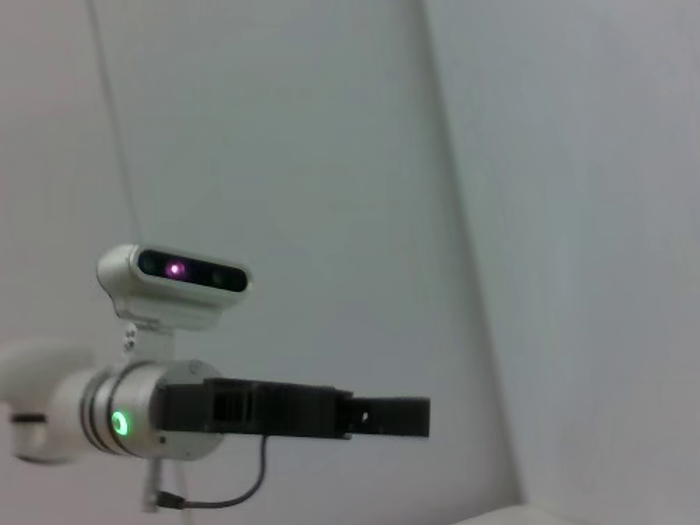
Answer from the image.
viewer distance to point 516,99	0.89 metres
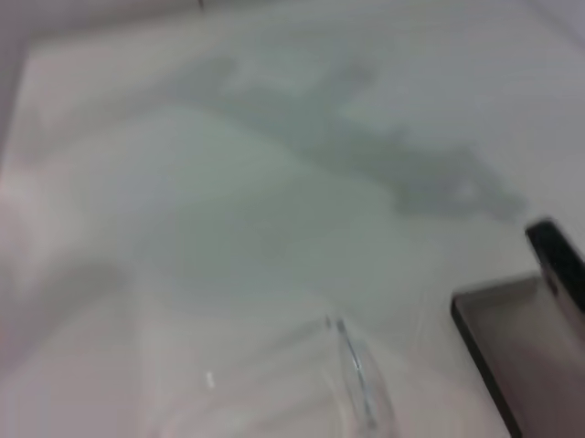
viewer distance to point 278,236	0.42 metres
